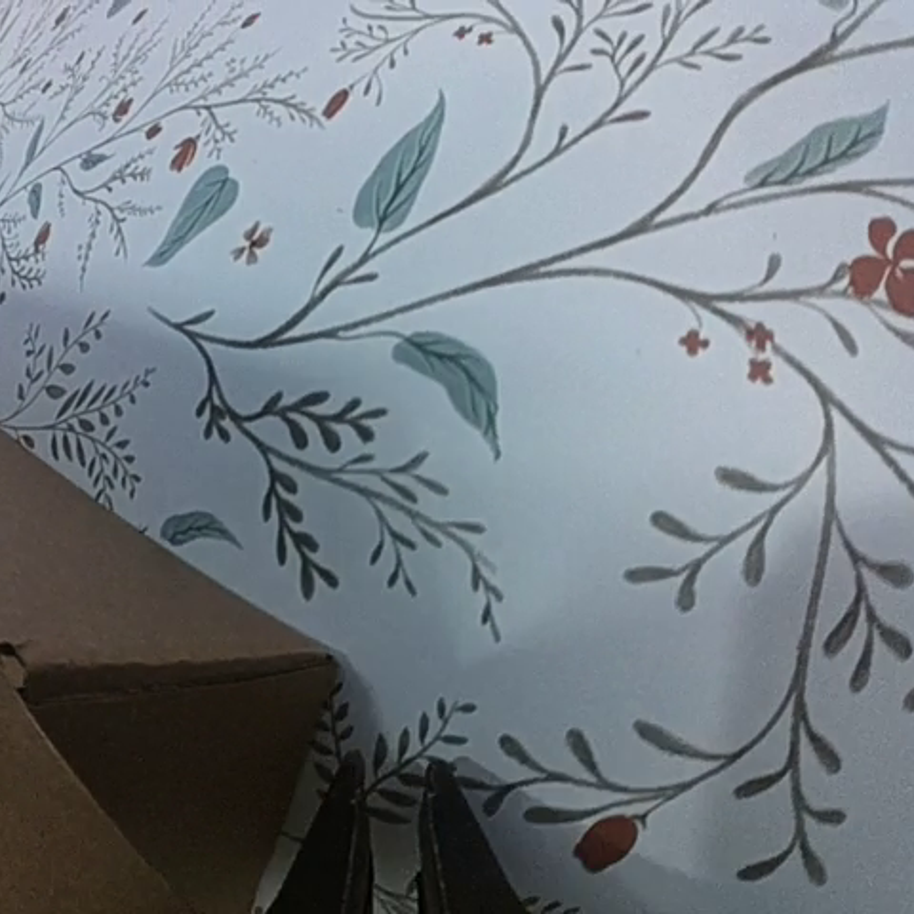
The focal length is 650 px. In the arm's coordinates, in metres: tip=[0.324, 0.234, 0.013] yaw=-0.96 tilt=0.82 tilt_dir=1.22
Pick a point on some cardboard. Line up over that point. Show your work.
Cardboard: pixel (31, 718)
Where the gripper would land: (410, 778)
Offset right in the picture ≈ -0.008 m
Offset up in the picture ≈ 0.018 m
Picture right, in the arm's axes = (cos(yaw), sin(yaw)) = (cos(-0.96), sin(-0.96)) = (0.574, -0.819)
Picture up, in the arm's axes = (-sin(yaw), cos(yaw)) = (0.819, 0.574)
Move = offset right * picture right + offset up * picture up = -0.008 * (0.574, -0.819) + 0.018 * (0.819, 0.574) = (0.010, 0.017) m
New position = tip + move = (0.324, 0.234) + (0.010, 0.017) = (0.334, 0.251) m
Distance to move = sqrt(0.010^2 + 0.017^2) = 0.01972 m
Already lined up (within 0.02 m)? 0.01972 < 0.02, so yes
